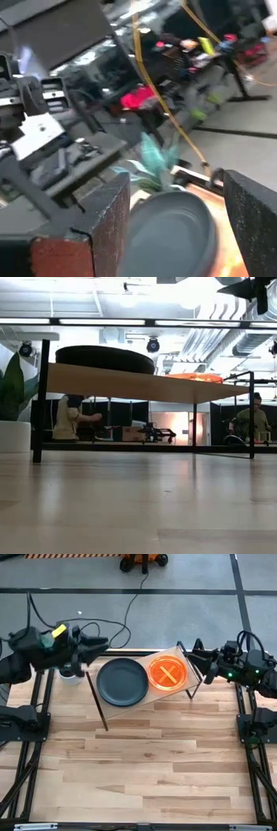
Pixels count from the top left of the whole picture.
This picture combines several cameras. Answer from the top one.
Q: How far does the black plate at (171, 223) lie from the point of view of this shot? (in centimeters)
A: Its depth is about 40.1 centimeters.
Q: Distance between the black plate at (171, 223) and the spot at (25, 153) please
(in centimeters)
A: Best guess: 299.9 centimeters.
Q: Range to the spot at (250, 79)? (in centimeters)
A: Roughly 383.6 centimeters.
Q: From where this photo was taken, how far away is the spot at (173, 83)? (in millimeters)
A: Estimated at 2486 millimeters.
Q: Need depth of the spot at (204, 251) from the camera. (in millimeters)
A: Roughly 305 millimeters from the viewpoint.
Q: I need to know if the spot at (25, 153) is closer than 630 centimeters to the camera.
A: yes
